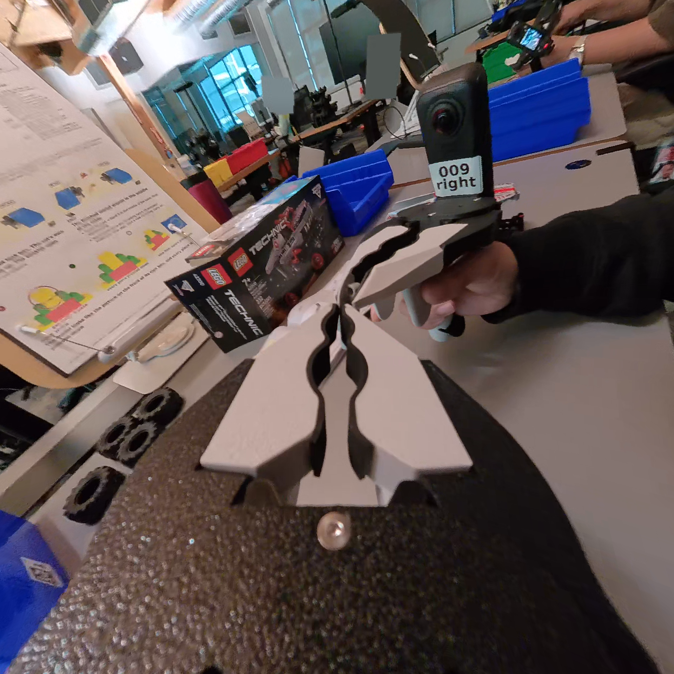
> Which object lies further away from the lens, pixel (308, 18) or pixel (61, 32)?
pixel (308, 18)
> Let me know the depth of pixel (562, 313). Answer in cm.
28.3
> For this image, determine the depth of pixel (428, 423). Answer in cm.
7.5
